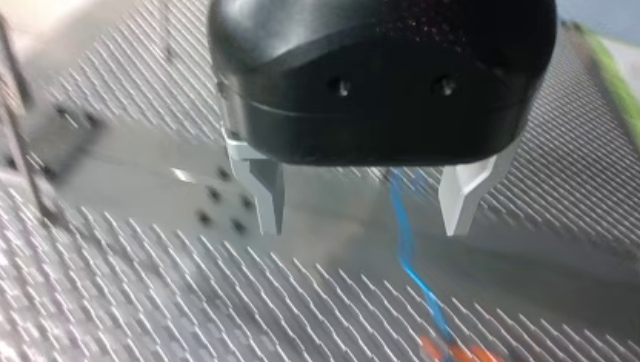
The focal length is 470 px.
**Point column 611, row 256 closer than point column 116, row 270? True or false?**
False

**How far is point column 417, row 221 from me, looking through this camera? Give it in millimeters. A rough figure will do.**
Around 464 mm.

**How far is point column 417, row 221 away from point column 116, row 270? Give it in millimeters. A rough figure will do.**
Looks like 275 mm.

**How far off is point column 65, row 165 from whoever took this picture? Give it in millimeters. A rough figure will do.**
Around 425 mm.

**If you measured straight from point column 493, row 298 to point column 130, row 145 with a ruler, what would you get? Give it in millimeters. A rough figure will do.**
About 369 mm.

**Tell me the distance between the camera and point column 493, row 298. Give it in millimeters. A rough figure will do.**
Approximately 409 mm.

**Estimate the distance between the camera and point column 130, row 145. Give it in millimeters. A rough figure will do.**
It's about 462 mm away.

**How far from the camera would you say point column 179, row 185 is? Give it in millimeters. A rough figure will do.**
I'd say 436 mm.

